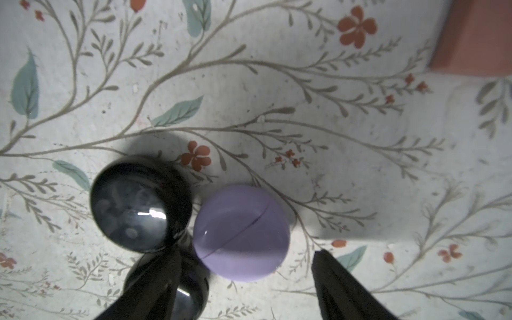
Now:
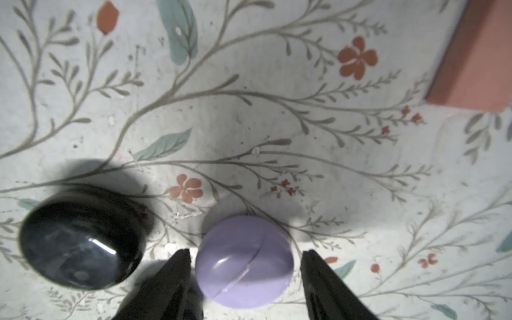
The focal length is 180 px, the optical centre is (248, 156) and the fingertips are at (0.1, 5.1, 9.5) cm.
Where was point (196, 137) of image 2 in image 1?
[207, 104]
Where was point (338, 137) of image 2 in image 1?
[341, 106]
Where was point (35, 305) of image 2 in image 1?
[55, 270]
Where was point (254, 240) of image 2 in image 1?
[252, 210]
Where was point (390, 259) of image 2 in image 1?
[406, 248]
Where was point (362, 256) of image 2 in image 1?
[373, 242]
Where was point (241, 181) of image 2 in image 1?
[247, 150]
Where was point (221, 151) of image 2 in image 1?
[229, 118]
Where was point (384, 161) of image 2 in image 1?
[391, 133]
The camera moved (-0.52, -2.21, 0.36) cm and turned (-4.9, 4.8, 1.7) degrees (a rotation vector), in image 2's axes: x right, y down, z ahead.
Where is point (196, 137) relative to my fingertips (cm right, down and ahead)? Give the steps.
Same point in image 1: (207, 104)
Lens distortion: small
With the camera's turn undone = (207, 104) rotated by (4.9, -4.8, -1.7) degrees = (187, 87)
Disparity in y = 87 − 137 = -50 px
Pixels from centre = 87 − 156 = -69 px
Depth = (focal length × move down − pixels from centre × move ahead) ÷ disparity = (180 × (-2.21) − (-69) × 0.36) ÷ (-50) = (-397.8 − (-24.84)) ÷ (-50) = -372.96 ÷ (-50) = 7.5 cm
Right of the camera = (x − centre x) × depth ÷ focal length = (196 − 248) × 7.5 ÷ 180 = -2.2 cm
Down from the camera = (y − centre y) × depth ÷ focal length = (137 − 156) × 7.5 ÷ 180 = -0.8 cm
From the fingertips = (right, down, depth) − fingertips = (-2.2, -0.8, 7.5) − (0.1, 5.1, 9.5) = (-2.3, -5.9, -2.0) cm
Between the fingers? no
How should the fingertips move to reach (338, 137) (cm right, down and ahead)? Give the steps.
Same point in image 1: (341, 106)
Lens distortion: small
With the camera's turn undone = (341, 106) rotated by (4.9, -4.8, -1.7) degrees = (323, 89)
Disparity in y = 89 − 137 = -48 px
Pixels from centre = 89 − 156 = -67 px
Depth = (focal length × move down − pixels from centre × move ahead) ÷ disparity = (180 × (-2.21) − (-67) × 0.36) ÷ (-48) = (-397.8 − (-24.12)) ÷ (-48) = -373.68 ÷ (-48) = 7.8 cm
Right of the camera = (x − centre x) × depth ÷ focal length = (338 − 248) × 7.8 ÷ 180 = 3.9 cm
Down from the camera = (y − centre y) × depth ÷ focal length = (137 − 156) × 7.8 ÷ 180 = -0.8 cm
From the fingertips = (right, down, depth) − fingertips = (3.9, -0.8, 7.8) − (0.1, 5.1, 9.5) = (3.8, -5.9, -1.7) cm
Between the fingers? no
